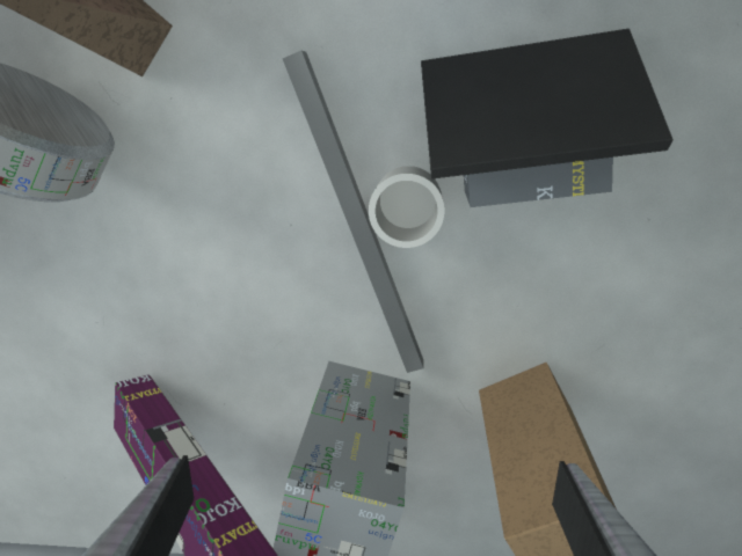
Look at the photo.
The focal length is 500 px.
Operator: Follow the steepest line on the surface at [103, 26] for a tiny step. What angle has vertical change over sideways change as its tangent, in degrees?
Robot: 90°
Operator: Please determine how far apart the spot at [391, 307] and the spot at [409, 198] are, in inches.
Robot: 2.7 inches
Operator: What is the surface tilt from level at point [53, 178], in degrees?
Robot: 60°
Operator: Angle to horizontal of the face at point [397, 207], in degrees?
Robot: 0°
